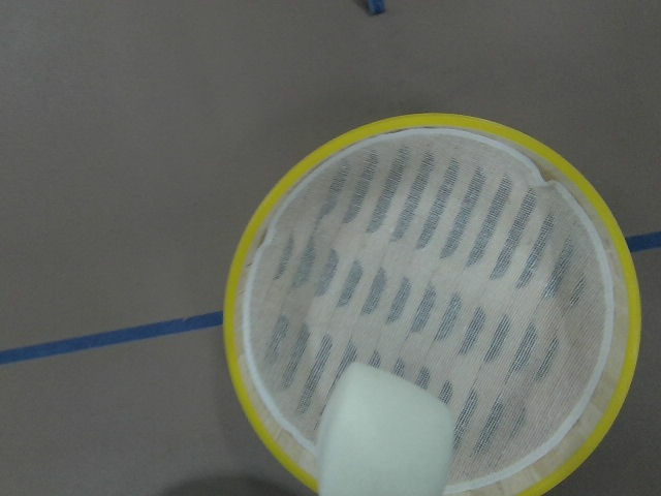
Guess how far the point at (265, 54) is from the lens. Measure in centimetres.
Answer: 31.9cm
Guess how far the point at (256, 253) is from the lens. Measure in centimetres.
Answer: 28.9cm
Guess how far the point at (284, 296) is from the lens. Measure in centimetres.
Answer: 30.1cm
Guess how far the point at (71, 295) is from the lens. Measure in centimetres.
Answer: 35.0cm
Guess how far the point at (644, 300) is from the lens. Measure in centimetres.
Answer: 29.6cm
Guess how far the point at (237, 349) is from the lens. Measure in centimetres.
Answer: 28.8cm
